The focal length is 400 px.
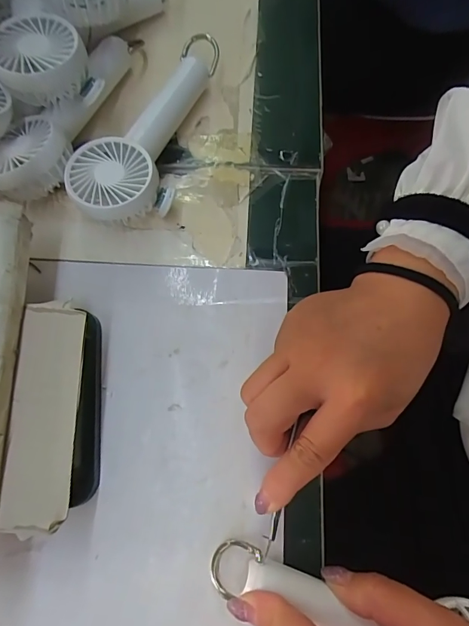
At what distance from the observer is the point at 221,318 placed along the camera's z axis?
264 mm

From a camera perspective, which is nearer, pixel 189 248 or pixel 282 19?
pixel 189 248

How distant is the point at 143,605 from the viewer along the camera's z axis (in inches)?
8.70

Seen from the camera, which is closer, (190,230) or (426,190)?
(426,190)

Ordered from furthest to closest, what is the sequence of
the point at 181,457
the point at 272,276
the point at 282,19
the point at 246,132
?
the point at 282,19 > the point at 246,132 > the point at 272,276 > the point at 181,457

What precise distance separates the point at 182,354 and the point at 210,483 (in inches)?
3.13

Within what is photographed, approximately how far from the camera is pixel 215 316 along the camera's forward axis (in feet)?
0.87

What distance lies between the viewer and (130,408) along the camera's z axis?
0.820 feet

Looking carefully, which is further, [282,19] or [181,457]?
[282,19]

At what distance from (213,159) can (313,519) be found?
9.86 inches

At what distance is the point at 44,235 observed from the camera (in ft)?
0.91

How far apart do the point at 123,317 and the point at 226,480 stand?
12.3 cm

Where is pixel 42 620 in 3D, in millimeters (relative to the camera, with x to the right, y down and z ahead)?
(-105, 168, 219)

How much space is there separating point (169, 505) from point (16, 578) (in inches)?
3.58

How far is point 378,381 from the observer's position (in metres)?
0.19

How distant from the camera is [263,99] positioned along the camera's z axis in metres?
0.31

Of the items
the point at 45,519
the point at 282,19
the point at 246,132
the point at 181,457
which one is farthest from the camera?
the point at 282,19

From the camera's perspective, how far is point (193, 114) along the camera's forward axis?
30.1 centimetres

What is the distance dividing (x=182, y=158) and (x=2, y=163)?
11.9 cm

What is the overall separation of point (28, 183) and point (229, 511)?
23.9cm

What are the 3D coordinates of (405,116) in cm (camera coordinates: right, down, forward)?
(25.5, -29.2, 58.7)

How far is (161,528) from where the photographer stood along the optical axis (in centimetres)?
23.2

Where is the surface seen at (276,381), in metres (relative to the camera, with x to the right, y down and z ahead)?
(0.022, 0.036, 0.205)
